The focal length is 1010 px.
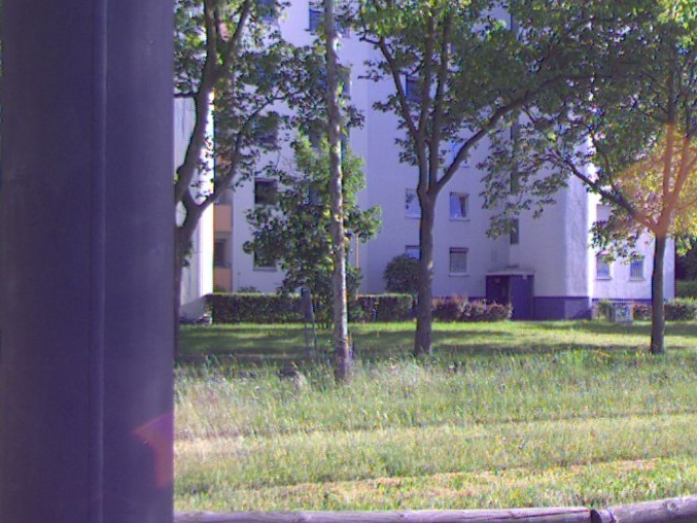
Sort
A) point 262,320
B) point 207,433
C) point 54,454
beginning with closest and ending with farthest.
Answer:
point 54,454 → point 207,433 → point 262,320

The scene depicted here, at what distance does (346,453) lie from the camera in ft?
27.6

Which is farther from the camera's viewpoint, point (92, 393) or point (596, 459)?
point (92, 393)

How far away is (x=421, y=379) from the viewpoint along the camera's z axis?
1532 cm

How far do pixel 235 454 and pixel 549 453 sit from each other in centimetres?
269

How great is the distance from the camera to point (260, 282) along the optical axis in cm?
4778

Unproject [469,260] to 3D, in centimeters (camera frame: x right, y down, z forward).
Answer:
(647, 1, 5314)

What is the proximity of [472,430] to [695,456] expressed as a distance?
2220 millimetres

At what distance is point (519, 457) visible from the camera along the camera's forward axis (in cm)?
858

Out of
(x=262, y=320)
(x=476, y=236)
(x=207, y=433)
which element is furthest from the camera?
(x=476, y=236)

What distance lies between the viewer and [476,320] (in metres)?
39.6

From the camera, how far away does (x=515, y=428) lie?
956 cm

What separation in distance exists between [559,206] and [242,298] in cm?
1780

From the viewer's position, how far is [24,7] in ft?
6.22

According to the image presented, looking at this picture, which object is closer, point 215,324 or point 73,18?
point 73,18

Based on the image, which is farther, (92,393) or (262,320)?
(262,320)

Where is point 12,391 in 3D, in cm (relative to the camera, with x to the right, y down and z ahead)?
(-413, 158, 1333)

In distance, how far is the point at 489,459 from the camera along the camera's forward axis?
8500 millimetres

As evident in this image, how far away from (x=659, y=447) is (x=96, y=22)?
26.4ft

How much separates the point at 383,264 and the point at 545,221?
29.1 ft

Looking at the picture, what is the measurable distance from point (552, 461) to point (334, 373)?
7.01m

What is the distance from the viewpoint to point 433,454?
8.46 meters

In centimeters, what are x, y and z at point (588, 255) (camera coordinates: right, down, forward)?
(1378, -27, 5691)
